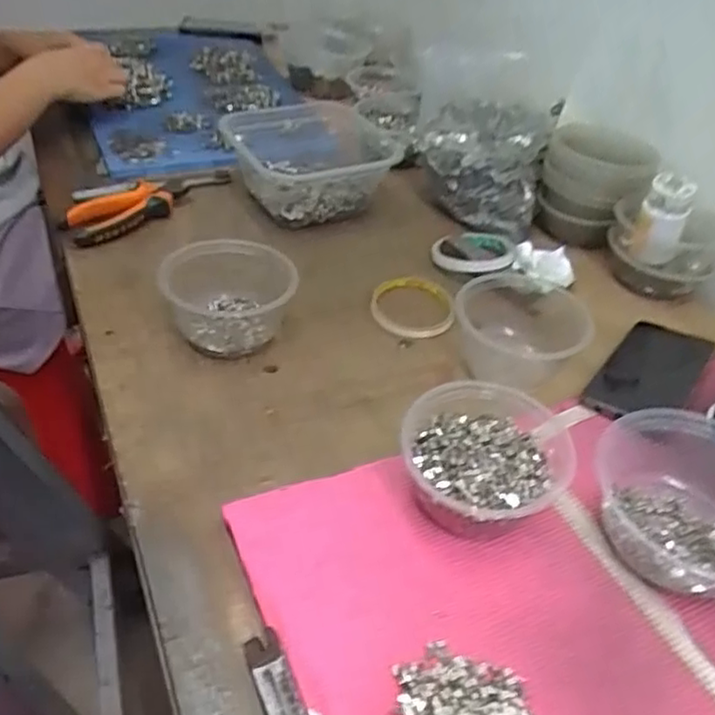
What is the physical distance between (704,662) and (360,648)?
0.208m

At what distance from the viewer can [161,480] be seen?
1.604 feet

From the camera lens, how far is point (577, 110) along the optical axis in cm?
80.6

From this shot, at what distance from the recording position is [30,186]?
0.957 m

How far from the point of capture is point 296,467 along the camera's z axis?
0.512 m

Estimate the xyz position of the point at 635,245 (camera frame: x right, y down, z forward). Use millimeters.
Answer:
(285, -115, 701)

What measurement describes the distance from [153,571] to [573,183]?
57.3 cm

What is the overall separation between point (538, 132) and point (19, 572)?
95.2 cm

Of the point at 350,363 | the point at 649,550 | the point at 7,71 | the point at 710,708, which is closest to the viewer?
the point at 710,708

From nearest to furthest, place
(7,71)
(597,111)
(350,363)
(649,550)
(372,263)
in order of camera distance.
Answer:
(649,550)
(350,363)
(372,263)
(597,111)
(7,71)

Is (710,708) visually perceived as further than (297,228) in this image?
No

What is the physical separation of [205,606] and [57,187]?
0.705 meters

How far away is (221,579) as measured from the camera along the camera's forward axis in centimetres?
43.4

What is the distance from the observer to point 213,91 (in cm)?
97.6

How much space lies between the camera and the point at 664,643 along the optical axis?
0.419m

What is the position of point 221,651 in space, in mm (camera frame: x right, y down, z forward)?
(-80, 173, 401)

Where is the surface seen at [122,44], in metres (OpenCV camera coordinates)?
(-0.378, -0.505, 1.099)

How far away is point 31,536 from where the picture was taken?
98.0cm

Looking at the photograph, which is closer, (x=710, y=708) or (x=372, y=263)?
(x=710, y=708)

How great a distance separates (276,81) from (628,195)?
55.8 cm

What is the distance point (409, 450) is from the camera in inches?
18.32

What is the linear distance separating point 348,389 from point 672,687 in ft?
1.014

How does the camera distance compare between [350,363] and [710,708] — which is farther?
[350,363]
